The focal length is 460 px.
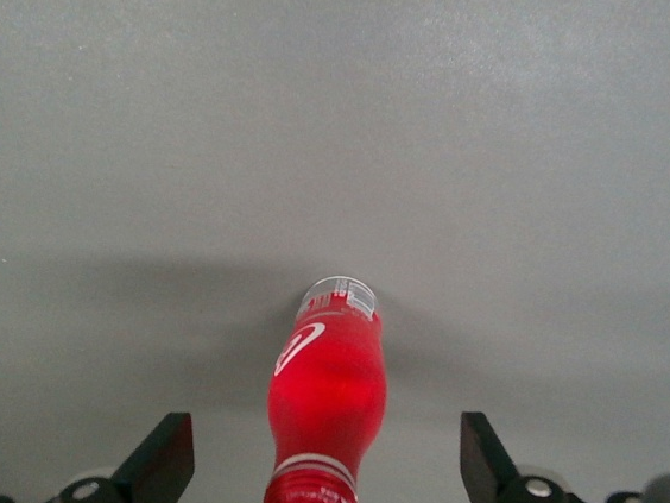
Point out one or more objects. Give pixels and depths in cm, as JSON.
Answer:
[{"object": "coke bottle", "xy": [326, 420], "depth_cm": 14.3}]

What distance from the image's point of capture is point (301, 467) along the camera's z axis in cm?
12.2

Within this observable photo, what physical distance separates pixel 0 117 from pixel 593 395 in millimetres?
422

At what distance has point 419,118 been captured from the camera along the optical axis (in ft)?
0.90

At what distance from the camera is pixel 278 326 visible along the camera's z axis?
0.30 meters

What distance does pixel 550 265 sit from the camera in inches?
11.40

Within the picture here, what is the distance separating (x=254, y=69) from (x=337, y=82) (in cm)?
4.9

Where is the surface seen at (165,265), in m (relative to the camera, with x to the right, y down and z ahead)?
(-0.109, 0.009, 0.298)

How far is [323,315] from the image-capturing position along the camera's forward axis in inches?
8.19

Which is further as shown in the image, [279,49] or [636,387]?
[636,387]

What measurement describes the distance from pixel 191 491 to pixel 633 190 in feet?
1.20

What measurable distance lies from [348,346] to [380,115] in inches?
6.20

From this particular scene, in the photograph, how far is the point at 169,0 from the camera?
267mm

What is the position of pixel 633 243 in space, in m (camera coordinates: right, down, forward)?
(0.191, -0.005, 0.285)

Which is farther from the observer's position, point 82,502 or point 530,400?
point 530,400

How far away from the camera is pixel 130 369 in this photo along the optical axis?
31.3 centimetres

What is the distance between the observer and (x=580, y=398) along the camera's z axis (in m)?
0.31

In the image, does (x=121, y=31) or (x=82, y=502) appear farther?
(x=121, y=31)
